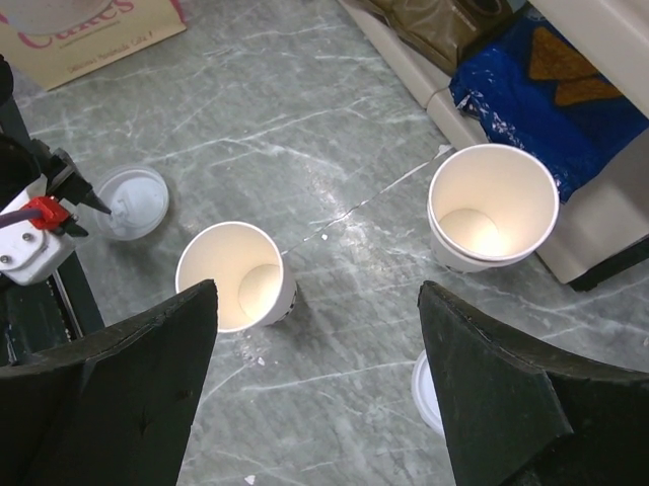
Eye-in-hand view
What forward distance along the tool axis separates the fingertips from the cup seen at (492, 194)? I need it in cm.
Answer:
Roughly 16.8 centimeters.
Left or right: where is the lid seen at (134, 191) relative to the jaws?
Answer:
Looks like left.
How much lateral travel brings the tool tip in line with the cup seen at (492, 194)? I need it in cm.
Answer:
Roughly 14.1 centimeters to the right for the cup seen at (492, 194).
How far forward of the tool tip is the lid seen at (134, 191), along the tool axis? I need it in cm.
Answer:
Close to 26.4 centimeters.
